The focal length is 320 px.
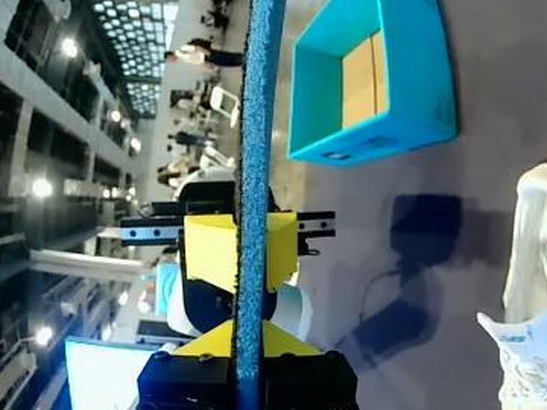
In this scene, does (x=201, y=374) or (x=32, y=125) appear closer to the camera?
(x=201, y=374)

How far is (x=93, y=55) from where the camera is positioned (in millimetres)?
6482

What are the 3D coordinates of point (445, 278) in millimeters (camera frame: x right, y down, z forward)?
(256, 107, 415)

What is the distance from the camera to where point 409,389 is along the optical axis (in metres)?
0.43

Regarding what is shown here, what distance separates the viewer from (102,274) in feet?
19.19

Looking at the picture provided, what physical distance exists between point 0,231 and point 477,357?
267.16 inches

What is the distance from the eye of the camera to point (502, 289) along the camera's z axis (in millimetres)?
315

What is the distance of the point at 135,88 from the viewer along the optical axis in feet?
23.07

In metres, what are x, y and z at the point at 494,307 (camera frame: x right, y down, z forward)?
(0.284, 0.129, 0.321)

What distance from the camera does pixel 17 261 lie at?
4.88 metres

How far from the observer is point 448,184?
42.8 cm

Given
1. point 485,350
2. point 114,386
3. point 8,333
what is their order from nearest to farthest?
point 485,350
point 114,386
point 8,333

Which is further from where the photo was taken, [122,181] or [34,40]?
[122,181]

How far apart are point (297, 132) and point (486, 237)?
47.5 cm

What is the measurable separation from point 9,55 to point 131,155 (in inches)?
154.38

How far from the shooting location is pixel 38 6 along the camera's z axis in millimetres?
4103

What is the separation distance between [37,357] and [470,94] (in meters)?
8.00

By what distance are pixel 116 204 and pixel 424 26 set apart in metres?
7.70

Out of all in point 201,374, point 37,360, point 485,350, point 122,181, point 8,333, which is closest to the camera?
point 201,374

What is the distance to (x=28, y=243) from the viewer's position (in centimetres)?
526.6

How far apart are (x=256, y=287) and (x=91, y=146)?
26.809 ft

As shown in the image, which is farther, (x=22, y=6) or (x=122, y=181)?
(x=122, y=181)

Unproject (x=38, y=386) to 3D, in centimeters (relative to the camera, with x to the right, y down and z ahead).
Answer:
(-510.1, 407.9, 479.8)
